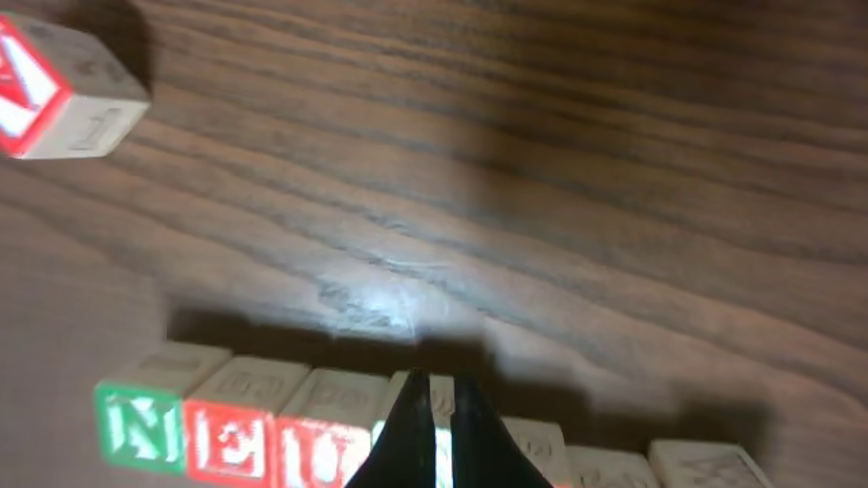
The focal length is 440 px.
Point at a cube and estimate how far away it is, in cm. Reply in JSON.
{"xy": [73, 99], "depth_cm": 12.1}
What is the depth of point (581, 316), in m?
0.14
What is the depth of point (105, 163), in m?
0.15
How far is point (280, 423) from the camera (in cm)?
13.2
